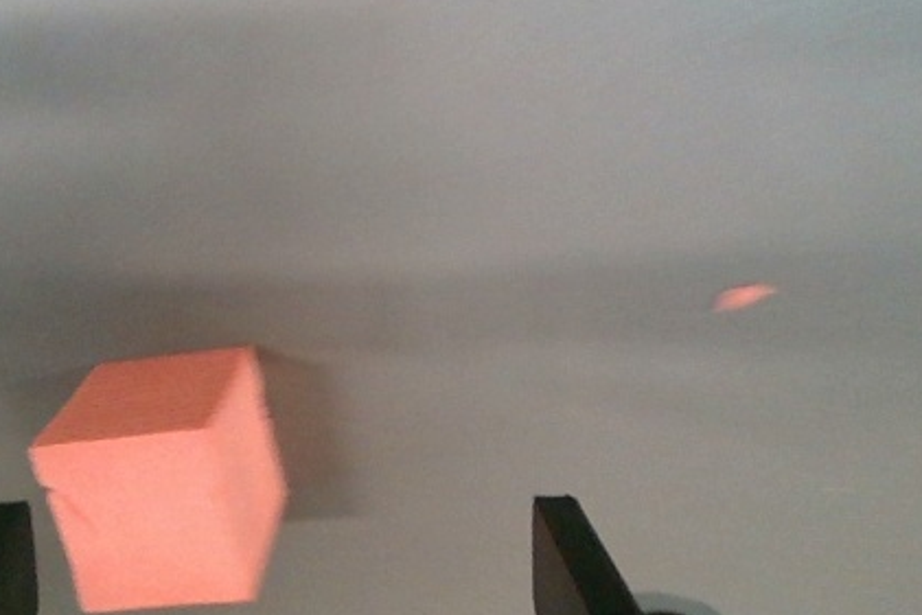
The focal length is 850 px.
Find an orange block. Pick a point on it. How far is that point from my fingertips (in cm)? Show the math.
Where the fingertips would meet: pixel (284, 510), depth ~ 16.4 cm
Orange block: pixel (156, 467), depth ~ 24.0 cm
Forward = object depth - fingertip depth = 24.0 - 16.4 = 7.6 cm
Right of the fingertips ~ -4.1 cm
Down from the fingertips ~ 1.5 cm
Straight-line distance = sqrt(forward**2 + right**2 + down**2) = sqrt(7.6**2 + (-4.1)**2 + 1.5**2) = 8.8 cm
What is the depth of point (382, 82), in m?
0.276
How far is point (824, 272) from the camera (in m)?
0.278
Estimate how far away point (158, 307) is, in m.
0.306
